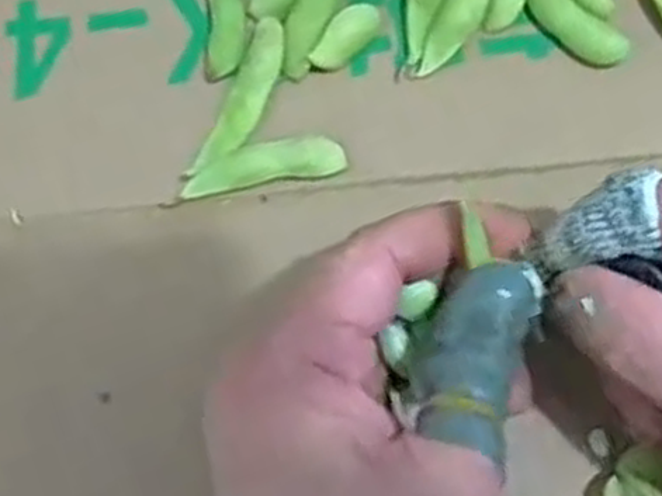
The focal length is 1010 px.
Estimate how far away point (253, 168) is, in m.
0.298
